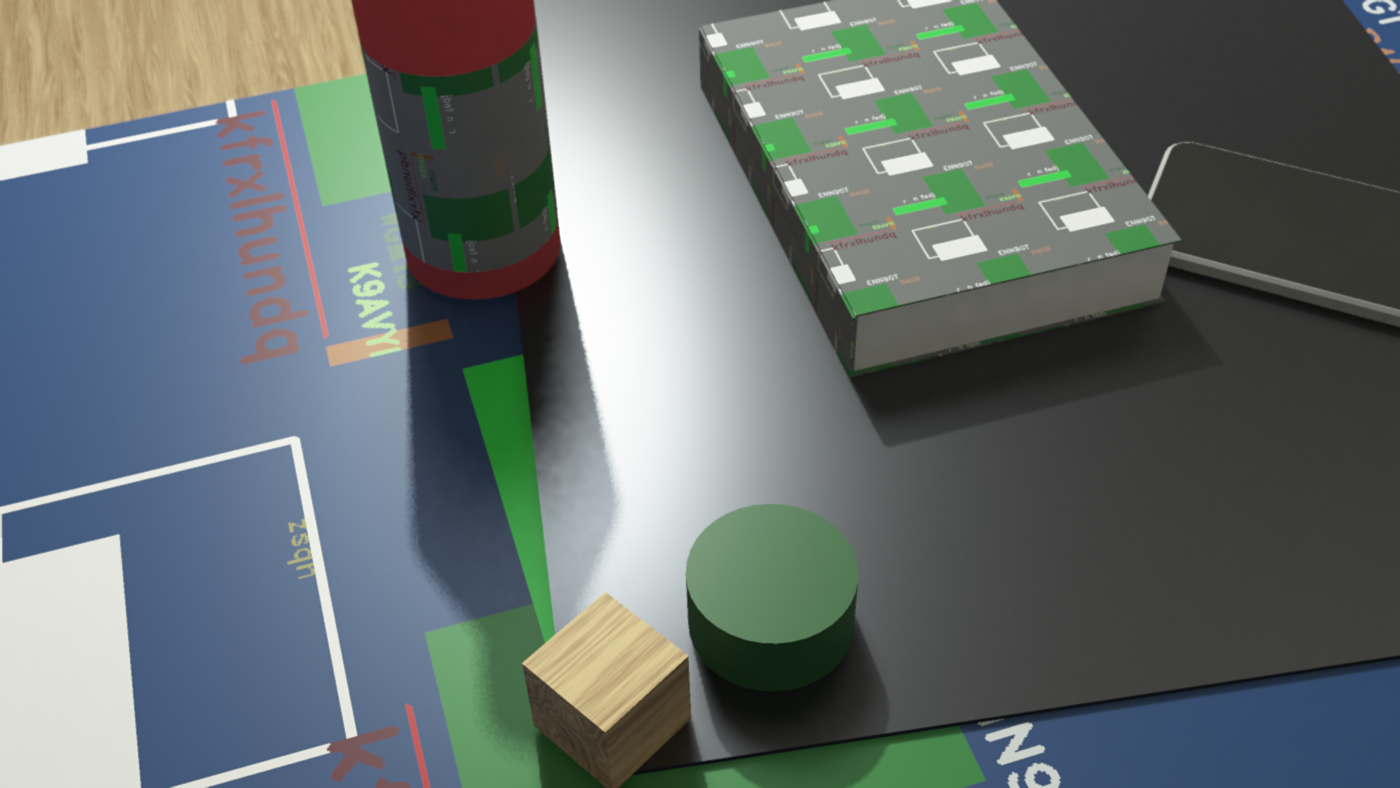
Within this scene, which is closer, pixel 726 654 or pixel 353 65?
pixel 726 654

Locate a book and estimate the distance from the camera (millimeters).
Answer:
(929, 176), 643 millimeters

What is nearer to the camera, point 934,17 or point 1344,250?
point 1344,250

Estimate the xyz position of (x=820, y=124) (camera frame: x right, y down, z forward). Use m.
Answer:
(0.051, -0.113, 0.668)

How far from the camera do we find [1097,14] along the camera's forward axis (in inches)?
30.57

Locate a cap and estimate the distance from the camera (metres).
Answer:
(771, 596), 0.510 metres

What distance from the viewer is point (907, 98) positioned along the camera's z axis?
0.679m

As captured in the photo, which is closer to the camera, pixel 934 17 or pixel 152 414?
pixel 152 414

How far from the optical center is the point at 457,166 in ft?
1.960

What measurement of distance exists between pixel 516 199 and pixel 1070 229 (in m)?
0.217

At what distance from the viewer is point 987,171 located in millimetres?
644

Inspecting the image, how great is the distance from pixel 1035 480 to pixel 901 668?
97 mm

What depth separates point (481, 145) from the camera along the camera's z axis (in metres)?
0.593

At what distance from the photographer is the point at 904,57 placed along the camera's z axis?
0.699m

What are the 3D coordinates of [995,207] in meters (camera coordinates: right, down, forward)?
(0.117, -0.074, 0.629)

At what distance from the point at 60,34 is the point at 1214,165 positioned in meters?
1.855

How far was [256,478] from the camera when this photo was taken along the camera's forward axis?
1.930 feet

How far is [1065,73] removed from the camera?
744 mm

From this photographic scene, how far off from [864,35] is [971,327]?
6.59 inches
